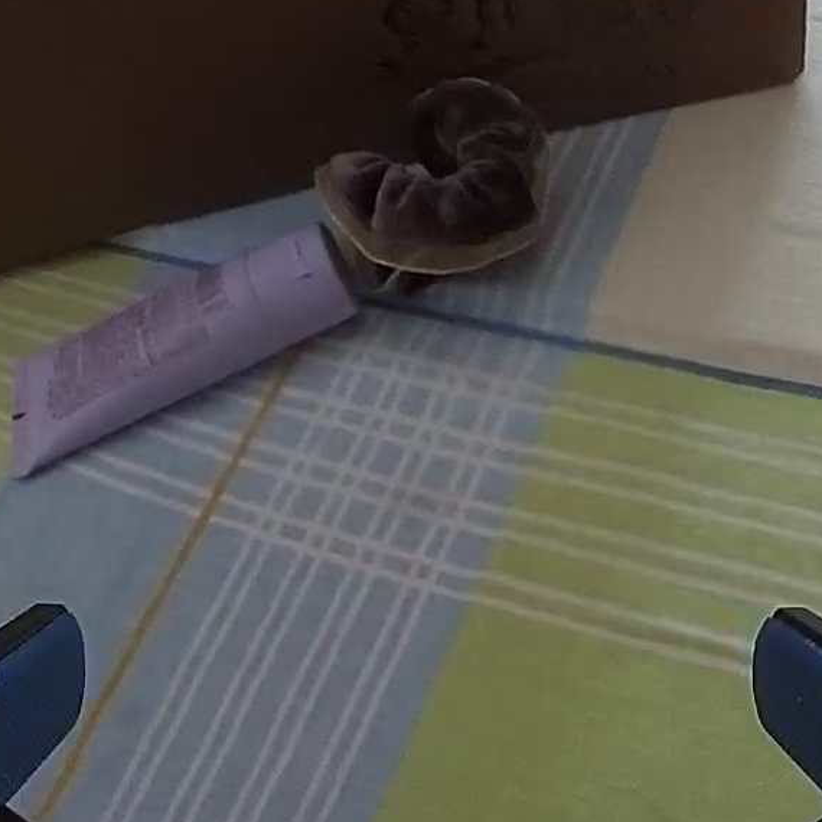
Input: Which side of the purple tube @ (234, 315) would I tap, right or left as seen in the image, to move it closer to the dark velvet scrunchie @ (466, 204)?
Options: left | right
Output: left
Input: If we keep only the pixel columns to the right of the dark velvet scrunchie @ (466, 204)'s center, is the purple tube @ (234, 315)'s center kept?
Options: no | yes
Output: no
